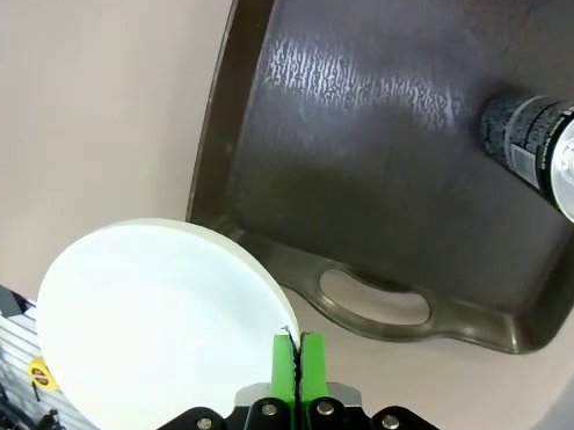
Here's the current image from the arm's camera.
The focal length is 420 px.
The camera is separated from the can at [566, 165] by 141 mm.
Measured from the camera, the spot at pixel [507, 109] is 207 mm away.
Between the spot at pixel [379, 220] and the spot at pixel [59, 330], the one that comes first in depth is the spot at pixel [59, 330].
The spot at pixel [554, 239] appears at a camera distance of 265 mm.
The distance from the spot at pixel [372, 144] to the spot at pixel [554, 239] is 153 mm.
